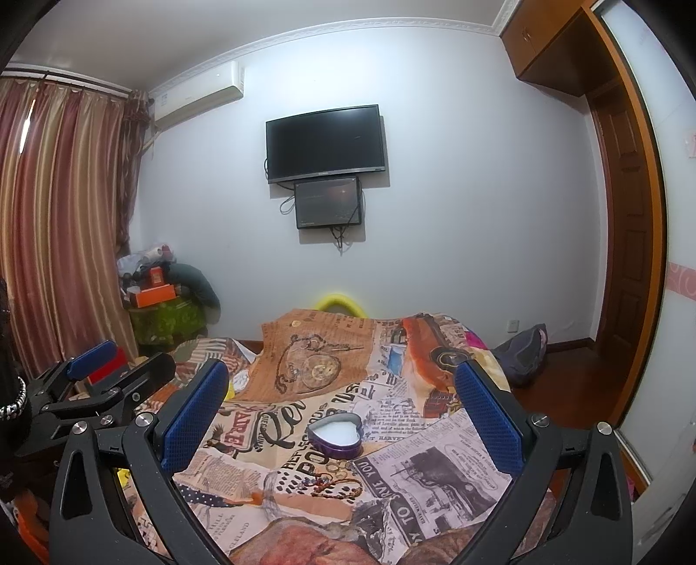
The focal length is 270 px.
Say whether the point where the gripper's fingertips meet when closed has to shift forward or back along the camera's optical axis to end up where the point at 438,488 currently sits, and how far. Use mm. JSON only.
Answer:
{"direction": "forward", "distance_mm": 148}

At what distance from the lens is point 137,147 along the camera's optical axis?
1.600 m

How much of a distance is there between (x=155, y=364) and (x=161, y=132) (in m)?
2.523

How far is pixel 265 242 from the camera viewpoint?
172.1 cm

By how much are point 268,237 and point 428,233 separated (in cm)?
102.3

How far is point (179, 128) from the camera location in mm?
1632

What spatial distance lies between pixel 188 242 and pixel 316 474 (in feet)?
6.410

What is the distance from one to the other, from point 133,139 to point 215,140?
0.885 m

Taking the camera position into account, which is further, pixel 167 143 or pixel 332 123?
pixel 167 143

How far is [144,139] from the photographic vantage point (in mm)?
1693

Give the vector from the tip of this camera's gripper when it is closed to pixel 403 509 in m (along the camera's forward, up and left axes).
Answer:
(0.118, -0.246, -0.081)

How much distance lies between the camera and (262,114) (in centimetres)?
152.5

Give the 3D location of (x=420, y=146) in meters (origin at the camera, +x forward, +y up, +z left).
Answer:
(1.427, 0.859, -0.497)

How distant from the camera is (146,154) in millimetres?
1723

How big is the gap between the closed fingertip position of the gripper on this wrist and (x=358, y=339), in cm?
79.5

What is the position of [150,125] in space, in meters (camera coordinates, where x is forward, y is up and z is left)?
(1.657, 1.479, 1.721)

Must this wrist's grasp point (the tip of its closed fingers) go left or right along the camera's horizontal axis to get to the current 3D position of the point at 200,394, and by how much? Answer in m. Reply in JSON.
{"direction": "left", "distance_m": 0.051}

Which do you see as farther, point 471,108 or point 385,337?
point 471,108

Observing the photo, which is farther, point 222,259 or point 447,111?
point 222,259

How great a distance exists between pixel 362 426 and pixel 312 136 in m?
1.549

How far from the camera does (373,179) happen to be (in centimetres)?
152.4

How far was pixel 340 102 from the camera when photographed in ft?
4.705

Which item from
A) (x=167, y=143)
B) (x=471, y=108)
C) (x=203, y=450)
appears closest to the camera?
(x=203, y=450)

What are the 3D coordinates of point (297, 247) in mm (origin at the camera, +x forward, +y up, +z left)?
(1694, 258, 266)

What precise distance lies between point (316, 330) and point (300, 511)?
2.194ft

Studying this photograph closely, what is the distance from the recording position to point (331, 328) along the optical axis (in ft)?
3.159

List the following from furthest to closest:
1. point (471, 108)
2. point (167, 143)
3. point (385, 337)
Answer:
point (167, 143)
point (471, 108)
point (385, 337)
